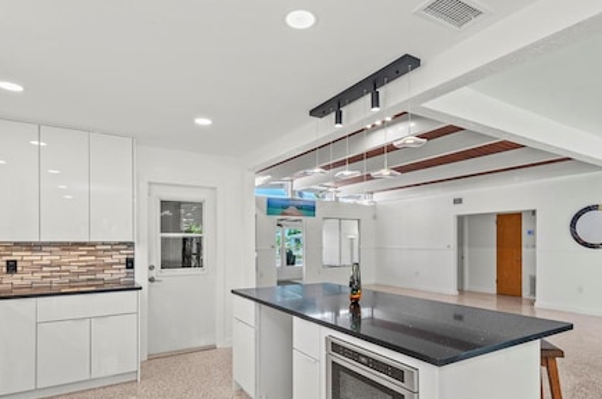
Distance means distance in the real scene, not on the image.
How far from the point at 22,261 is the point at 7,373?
3.66 feet

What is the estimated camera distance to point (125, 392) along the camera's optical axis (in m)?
3.42

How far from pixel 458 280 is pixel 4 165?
933 cm

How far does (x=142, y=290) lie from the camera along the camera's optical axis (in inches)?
162

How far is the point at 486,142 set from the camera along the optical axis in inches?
184

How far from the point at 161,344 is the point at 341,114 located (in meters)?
3.38

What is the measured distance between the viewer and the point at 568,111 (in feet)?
11.9

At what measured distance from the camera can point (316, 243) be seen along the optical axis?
10.2m

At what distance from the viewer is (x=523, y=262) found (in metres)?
8.74

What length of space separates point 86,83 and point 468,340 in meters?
2.92

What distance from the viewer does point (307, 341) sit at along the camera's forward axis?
93.6 inches

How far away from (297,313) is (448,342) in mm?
991

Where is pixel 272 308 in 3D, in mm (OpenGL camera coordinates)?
(-214, -829, -2935)

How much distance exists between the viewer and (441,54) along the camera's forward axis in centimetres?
241

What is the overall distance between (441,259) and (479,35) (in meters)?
8.16

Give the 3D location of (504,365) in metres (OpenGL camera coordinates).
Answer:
(0.91, -0.74, -1.71)

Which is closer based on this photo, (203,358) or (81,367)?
(81,367)

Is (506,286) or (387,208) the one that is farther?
(387,208)

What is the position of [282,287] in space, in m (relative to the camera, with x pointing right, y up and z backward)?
(-0.17, -0.81, -3.55)

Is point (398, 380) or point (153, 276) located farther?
point (153, 276)

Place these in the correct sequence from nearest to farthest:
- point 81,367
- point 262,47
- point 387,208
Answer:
1. point 262,47
2. point 81,367
3. point 387,208

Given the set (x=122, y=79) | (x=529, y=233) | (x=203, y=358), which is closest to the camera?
(x=122, y=79)

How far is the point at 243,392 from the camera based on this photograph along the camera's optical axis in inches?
133
